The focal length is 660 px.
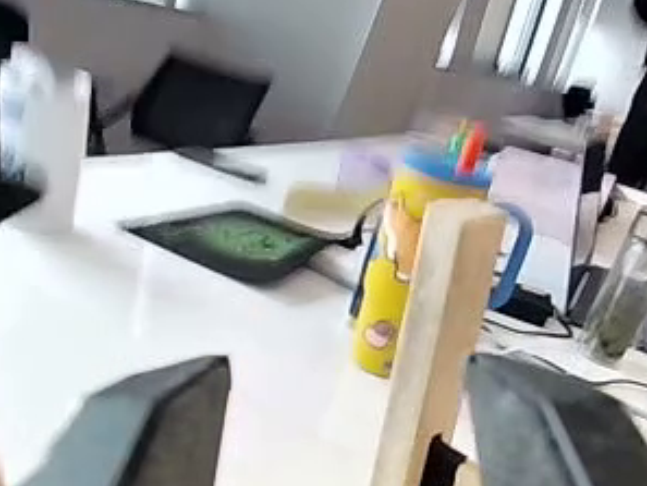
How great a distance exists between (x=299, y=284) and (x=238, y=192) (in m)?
0.369

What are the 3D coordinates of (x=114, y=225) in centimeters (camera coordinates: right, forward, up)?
(-26.4, 85.1, 2.0)

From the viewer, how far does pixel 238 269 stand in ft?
2.566

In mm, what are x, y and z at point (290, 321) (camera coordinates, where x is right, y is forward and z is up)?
(-34, 683, -82)

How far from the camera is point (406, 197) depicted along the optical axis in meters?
0.578

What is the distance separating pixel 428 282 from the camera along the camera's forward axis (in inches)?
7.85

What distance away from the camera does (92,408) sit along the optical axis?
7.3cm

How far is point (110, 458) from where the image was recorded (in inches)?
2.53

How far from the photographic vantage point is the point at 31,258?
69.5cm

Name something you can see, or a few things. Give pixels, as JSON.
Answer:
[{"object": "upright leg", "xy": [410, 452]}]

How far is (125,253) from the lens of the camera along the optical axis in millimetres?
764

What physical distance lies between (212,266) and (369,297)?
242 millimetres

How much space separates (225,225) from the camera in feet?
3.064
